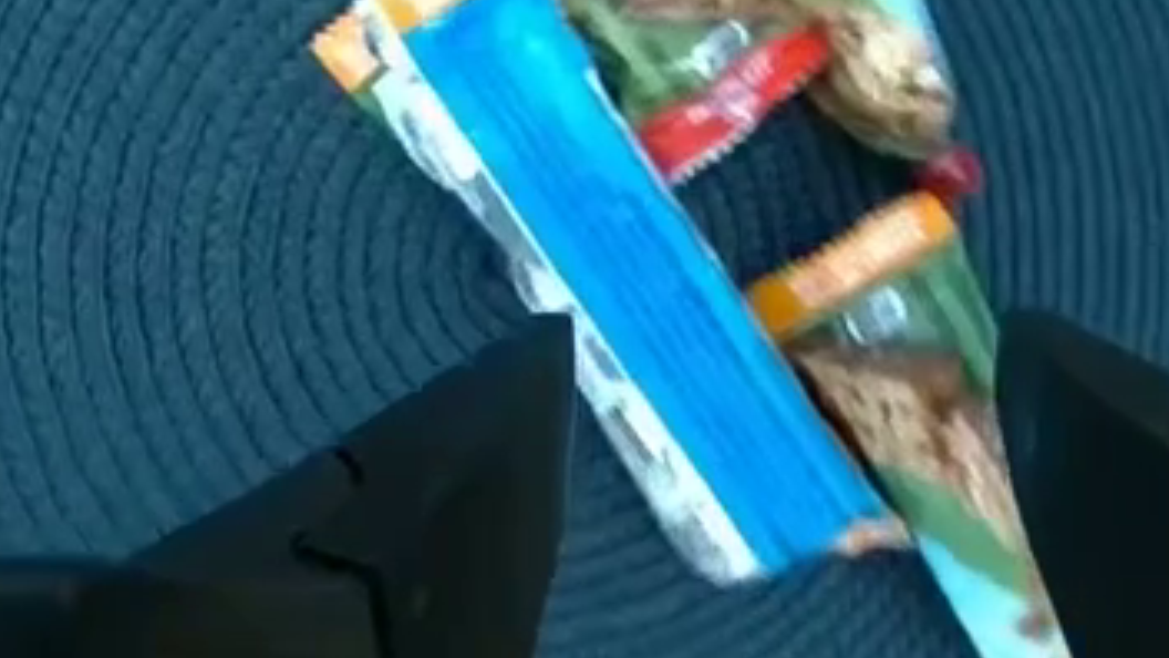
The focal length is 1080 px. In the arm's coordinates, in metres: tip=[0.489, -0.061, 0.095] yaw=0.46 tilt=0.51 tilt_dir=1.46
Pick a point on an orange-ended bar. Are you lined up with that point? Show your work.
Orange-ended bar: pixel (928, 440)
Spot straight below the gripper: (634, 324)
Gap right in the picture ≈ 0.054 m
Gap up in the picture ≈ -0.021 m
Picture right, in the arm's axes = (cos(yaw), sin(yaw)) = (cos(0.46), sin(0.46)) = (0.896, 0.444)
Picture up, in the arm's axes = (-sin(yaw), cos(yaw)) = (-0.444, 0.896)
Move = gap right · picture right + gap up · picture up = 0.054 · (0.896, 0.444) + (-0.021) · (-0.444, 0.896) = (0.058, 0.005) m
Target = tip + move = (0.489, -0.061) + (0.058, 0.005) = (0.547, -0.056) m
Distance to move = √(0.058² + 0.005²) = 0.058 m
Lined up (within 0.02 m)? 0.058 ≥ 0.02, so no
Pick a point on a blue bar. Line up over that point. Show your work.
Blue bar: pixel (626, 280)
Spot straight below the gripper: (634, 324)
Gap right in the picture ≈ -0.001 m
Gap up in the picture ≈ 0.007 m
Picture right, in the arm's axes = (cos(yaw), sin(yaw)) = (cos(0.46), sin(0.46)) = (0.896, 0.444)
Picture up, in the arm's axes = (-sin(yaw), cos(yaw)) = (-0.444, 0.896)
Move = gap right · picture right + gap up · picture up = -0.001 · (0.896, 0.444) + 0.007 · (-0.444, 0.896) = (-0.004, 0.006) m
Target = tip + move = (0.489, -0.061) + (-0.004, 0.006) = (0.485, -0.055) m
Distance to move = √((-0.004)² + 0.006²) = 0.007 m
Lined up before the move (within 0.02 m)? 0.007 < 0.02, so yes
